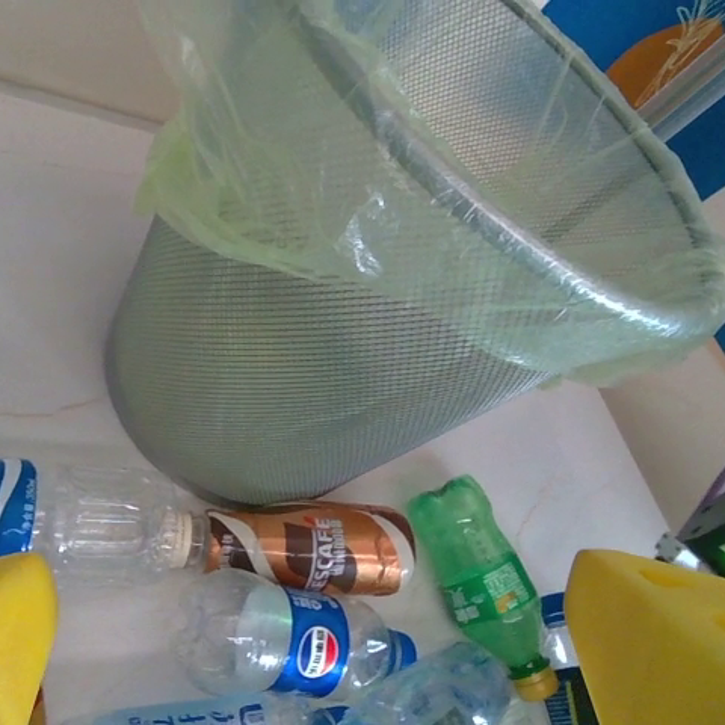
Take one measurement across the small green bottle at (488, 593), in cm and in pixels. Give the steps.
Actual span ≈ 6.6 cm
Edges: (448, 613), (528, 574)
Span in pixels = √((528 - 448)² + (613 - 574)²) = 89 px
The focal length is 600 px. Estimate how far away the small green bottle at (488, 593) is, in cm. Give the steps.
Depth = focal length · actual span / span in pixels = 600 · 6.6 / 89 = 44.5 cm
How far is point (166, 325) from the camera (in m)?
0.32
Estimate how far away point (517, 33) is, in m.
0.36
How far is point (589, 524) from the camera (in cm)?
60.1
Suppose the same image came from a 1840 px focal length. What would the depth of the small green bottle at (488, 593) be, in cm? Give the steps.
Depth = focal length · actual span / span in pixels = 1840 · 6.6 / 89 = 136.4 cm
